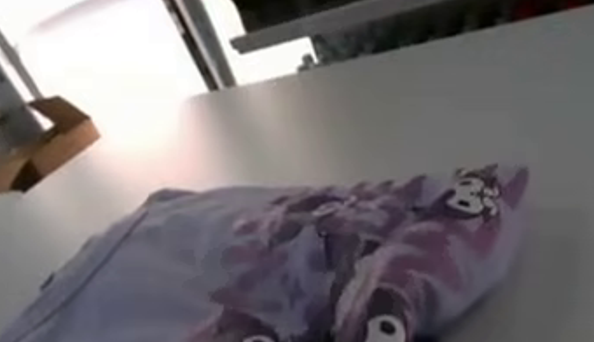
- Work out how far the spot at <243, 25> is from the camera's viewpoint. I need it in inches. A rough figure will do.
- about 52 inches
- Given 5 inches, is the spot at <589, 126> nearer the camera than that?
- no
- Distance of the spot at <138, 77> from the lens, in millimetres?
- about 2526 millimetres
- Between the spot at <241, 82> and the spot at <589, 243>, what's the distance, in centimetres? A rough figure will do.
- about 206 centimetres
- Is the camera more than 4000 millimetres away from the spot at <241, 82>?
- no
